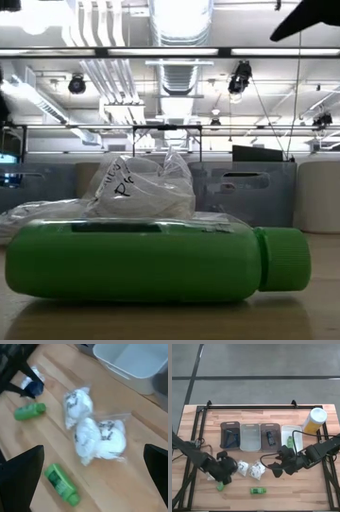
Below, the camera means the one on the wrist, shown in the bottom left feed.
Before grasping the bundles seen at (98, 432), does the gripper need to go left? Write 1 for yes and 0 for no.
0
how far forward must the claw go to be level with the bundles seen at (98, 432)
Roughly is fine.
About 17 cm along the axis.
